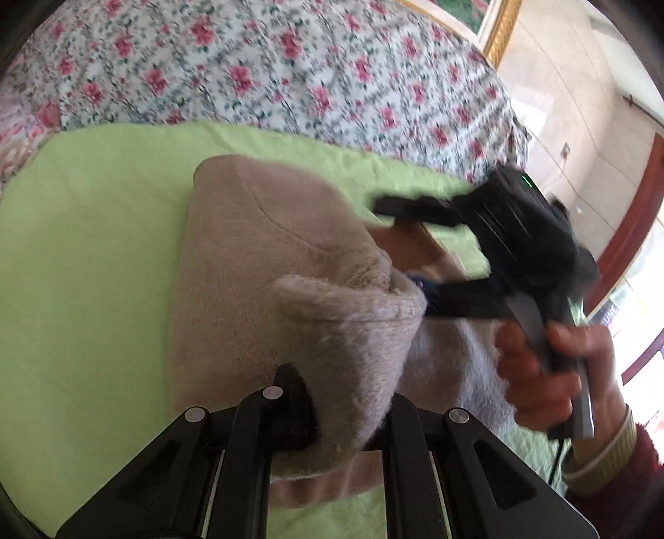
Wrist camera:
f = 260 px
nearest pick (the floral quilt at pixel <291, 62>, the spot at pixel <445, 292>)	The spot at pixel <445, 292>
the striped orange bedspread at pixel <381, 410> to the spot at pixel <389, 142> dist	Not in the image
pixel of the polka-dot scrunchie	Can't see any polka-dot scrunchie
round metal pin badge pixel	Can't see any round metal pin badge
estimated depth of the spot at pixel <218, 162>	214 mm
